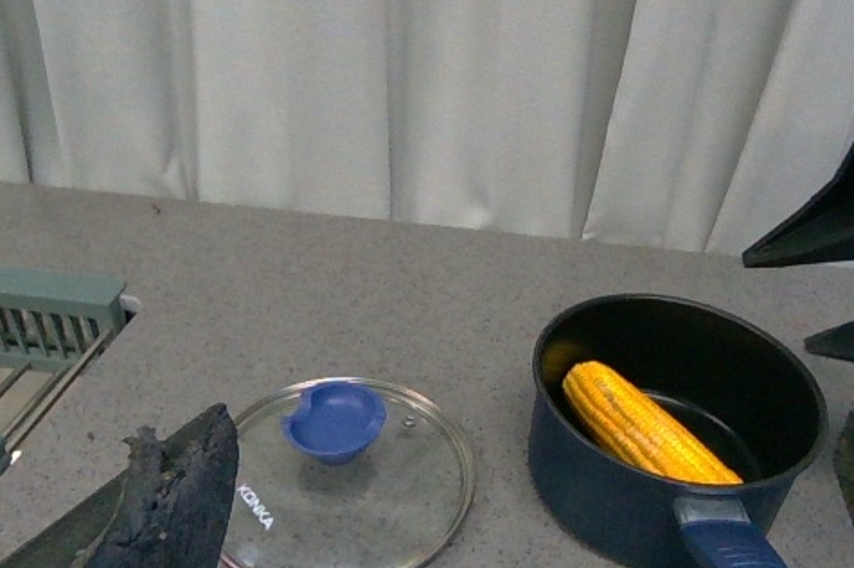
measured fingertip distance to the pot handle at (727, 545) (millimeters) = 257
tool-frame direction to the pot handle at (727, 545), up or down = down
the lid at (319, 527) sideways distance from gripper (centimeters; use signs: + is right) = -9.4
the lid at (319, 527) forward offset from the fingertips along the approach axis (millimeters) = 214
